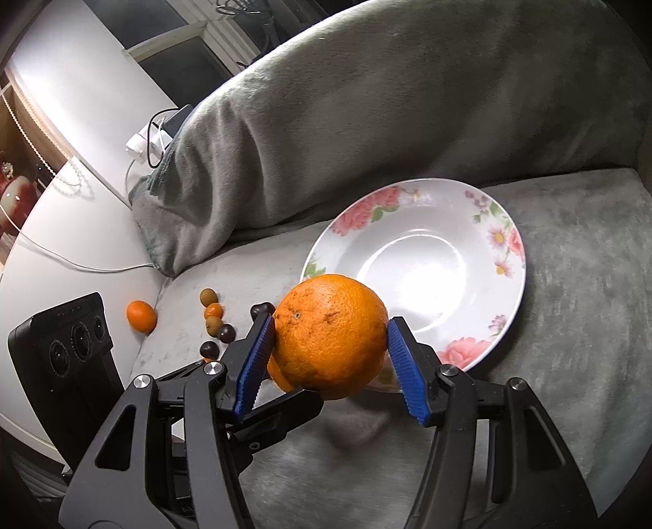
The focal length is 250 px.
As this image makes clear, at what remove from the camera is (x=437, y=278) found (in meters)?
0.185

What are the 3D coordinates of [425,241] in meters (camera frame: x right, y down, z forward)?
(0.084, -0.014, 0.206)

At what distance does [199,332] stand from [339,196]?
0.274 metres

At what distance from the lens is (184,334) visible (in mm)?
341

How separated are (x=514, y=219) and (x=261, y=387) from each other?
0.915ft

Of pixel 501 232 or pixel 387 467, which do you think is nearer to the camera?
pixel 387 467

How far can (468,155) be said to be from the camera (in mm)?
191

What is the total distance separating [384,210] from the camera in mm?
232

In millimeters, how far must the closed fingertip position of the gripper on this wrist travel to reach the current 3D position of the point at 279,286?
163

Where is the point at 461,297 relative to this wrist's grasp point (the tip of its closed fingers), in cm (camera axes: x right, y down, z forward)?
(9.4, -0.7, 3.2)

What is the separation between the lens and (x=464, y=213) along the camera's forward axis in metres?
0.184

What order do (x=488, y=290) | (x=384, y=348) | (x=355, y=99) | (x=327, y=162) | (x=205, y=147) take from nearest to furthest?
(x=384, y=348), (x=488, y=290), (x=355, y=99), (x=327, y=162), (x=205, y=147)

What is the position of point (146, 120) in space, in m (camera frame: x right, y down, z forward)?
(-0.478, -0.360, 0.456)

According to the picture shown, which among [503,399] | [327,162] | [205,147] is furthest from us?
[205,147]

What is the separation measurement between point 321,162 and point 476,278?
0.570 ft

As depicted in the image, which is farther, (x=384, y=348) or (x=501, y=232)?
(x=501, y=232)

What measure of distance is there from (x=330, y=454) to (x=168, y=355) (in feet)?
1.068

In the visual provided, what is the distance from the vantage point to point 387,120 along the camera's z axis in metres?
0.184

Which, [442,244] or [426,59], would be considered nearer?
[426,59]

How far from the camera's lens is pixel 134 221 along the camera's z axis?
0.457 m

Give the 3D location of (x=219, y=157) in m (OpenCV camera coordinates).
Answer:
(-0.126, -0.115, 0.255)

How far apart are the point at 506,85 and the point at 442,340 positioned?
20.1cm

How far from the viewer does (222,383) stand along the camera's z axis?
71 mm

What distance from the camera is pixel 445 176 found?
21.9 cm

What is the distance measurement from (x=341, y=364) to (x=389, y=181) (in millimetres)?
197

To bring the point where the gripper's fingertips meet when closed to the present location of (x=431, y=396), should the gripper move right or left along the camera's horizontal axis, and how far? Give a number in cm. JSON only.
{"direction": "right", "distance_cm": 3.1}

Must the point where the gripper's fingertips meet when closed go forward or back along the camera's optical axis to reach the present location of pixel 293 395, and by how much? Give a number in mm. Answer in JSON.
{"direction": "back", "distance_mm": 29}
